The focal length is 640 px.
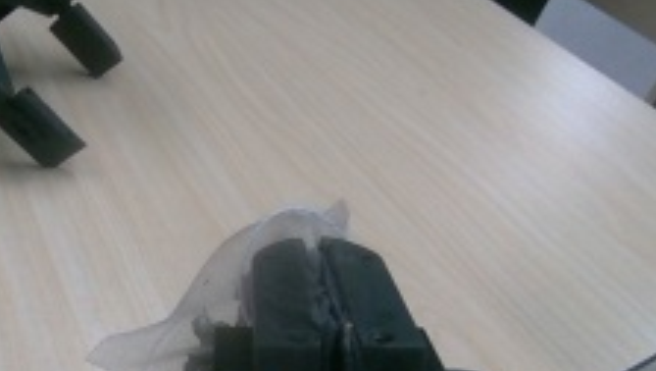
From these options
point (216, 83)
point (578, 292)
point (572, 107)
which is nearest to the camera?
point (578, 292)

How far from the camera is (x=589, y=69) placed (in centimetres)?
57.3

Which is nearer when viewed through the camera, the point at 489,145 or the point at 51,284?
the point at 51,284

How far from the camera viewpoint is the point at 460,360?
0.278 meters

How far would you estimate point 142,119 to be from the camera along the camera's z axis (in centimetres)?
35.5

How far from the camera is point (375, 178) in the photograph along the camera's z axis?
0.368 meters

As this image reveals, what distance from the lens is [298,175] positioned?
0.351 metres

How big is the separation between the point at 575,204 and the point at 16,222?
0.311m

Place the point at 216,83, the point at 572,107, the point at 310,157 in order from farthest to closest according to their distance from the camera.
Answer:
the point at 572,107 → the point at 216,83 → the point at 310,157

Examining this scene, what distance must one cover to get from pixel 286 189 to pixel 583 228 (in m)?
0.174

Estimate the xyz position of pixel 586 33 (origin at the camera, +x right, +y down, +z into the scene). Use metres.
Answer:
(0.634, -0.371, 1.715)

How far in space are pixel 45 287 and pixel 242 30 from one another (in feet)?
0.900

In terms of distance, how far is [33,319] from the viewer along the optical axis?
234 millimetres

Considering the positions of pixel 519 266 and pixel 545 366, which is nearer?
pixel 545 366

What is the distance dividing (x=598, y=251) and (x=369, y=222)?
13.2 cm

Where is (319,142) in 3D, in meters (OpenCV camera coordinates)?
(-0.006, -0.024, 0.382)

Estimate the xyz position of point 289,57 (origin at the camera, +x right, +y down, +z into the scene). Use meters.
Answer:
(-0.028, -0.088, 0.456)

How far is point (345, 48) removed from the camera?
1.602ft

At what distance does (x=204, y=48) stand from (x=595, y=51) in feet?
4.897

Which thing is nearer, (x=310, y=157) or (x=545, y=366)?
(x=545, y=366)

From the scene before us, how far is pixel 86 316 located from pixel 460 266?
0.599 ft

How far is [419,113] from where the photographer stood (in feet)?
1.440

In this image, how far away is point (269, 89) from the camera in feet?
1.364
